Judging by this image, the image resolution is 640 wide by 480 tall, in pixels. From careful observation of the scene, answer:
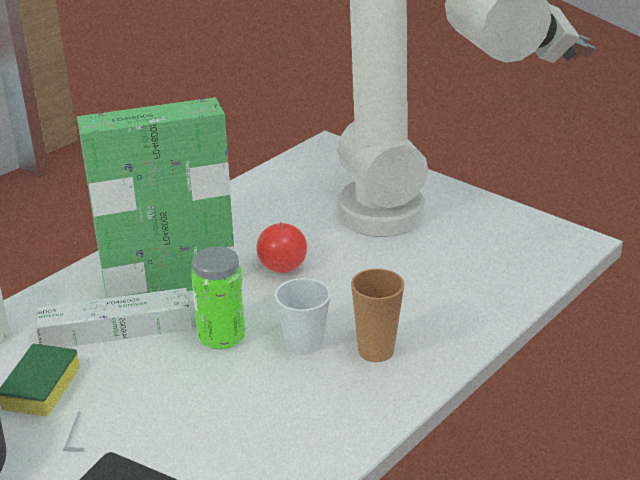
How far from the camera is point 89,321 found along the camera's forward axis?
4.176 ft

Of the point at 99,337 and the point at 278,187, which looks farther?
the point at 278,187

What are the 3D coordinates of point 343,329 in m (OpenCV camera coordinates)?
(0.031, 0.120, 1.312)

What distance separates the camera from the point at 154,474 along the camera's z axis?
1.083 m

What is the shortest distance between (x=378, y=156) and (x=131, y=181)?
1.211ft

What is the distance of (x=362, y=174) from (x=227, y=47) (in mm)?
3353

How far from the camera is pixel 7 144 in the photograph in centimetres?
358.5

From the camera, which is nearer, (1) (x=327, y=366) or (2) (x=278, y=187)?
(1) (x=327, y=366)

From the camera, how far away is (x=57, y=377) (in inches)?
46.81

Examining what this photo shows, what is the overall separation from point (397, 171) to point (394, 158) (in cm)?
2.4

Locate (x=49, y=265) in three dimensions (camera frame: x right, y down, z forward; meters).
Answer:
(-0.860, 0.081, 3.112)

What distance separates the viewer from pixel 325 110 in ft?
13.314

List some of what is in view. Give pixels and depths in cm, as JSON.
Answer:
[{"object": "sponge", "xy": [39, 380], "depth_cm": 118.5}, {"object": "cup", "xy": [303, 322], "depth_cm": 123.0}]

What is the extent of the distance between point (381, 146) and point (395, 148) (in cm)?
2.2

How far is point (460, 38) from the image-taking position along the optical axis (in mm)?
4724

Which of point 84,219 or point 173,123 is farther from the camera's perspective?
point 84,219

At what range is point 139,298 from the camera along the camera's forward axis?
131.2cm

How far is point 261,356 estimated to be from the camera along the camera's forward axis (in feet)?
4.153
